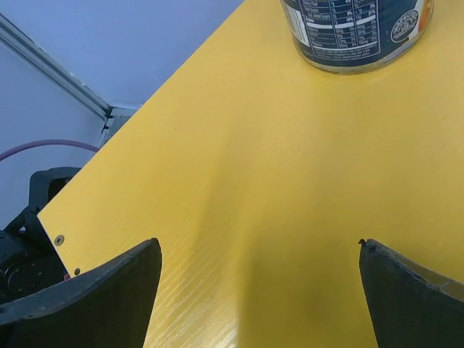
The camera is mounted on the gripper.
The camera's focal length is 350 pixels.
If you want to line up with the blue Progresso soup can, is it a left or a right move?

right

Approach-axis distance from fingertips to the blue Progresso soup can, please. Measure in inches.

approx. 4 inches

